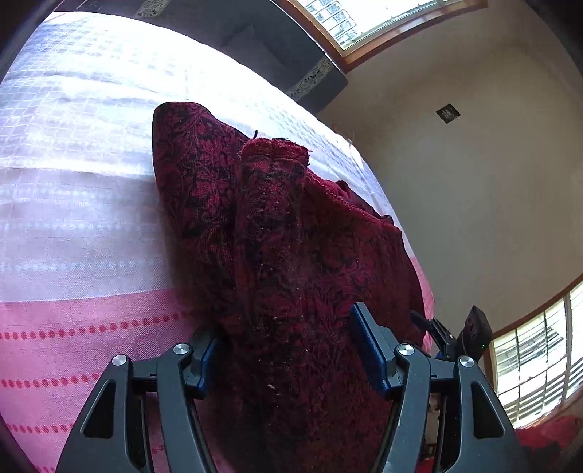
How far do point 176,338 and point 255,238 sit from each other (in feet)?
0.24

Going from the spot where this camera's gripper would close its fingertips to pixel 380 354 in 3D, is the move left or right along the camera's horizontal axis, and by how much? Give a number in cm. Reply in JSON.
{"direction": "right", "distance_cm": 3.3}

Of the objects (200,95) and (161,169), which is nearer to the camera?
(161,169)

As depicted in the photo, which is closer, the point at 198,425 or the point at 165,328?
the point at 198,425

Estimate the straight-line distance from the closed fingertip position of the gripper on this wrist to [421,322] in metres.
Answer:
0.34

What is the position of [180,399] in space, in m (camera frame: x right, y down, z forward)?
(-0.033, 0.045, 0.049)

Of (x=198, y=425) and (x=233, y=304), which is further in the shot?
(x=233, y=304)

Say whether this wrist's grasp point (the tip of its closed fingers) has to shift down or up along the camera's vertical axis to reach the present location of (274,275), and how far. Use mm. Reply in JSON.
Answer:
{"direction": "up", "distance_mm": 24}

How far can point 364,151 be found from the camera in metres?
1.97

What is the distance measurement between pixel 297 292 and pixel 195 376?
0.164ft

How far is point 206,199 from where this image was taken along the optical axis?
0.357 ft

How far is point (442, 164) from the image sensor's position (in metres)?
1.52

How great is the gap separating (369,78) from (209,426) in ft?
6.94

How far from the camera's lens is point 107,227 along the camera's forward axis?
0.09 m

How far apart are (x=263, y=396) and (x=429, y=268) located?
6.321 ft

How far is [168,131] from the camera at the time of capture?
0.355ft

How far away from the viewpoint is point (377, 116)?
1.85 m

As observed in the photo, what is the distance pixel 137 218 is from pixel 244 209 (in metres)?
0.08

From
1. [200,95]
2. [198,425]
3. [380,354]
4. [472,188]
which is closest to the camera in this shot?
[198,425]

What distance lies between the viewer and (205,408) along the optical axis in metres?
0.09

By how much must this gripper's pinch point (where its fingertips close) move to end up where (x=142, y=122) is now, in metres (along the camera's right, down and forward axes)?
(-0.124, -0.138, 0.004)

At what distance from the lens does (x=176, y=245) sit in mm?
127

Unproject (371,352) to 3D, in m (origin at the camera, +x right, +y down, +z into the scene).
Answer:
(0.031, 0.041, 0.077)

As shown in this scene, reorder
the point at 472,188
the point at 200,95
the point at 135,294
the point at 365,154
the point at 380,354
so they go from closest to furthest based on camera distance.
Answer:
1. the point at 380,354
2. the point at 135,294
3. the point at 200,95
4. the point at 472,188
5. the point at 365,154

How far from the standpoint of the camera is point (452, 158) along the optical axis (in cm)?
145.8

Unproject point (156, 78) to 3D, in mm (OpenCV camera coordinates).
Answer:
(-152, -189, 163)

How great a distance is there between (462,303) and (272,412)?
1.98 m
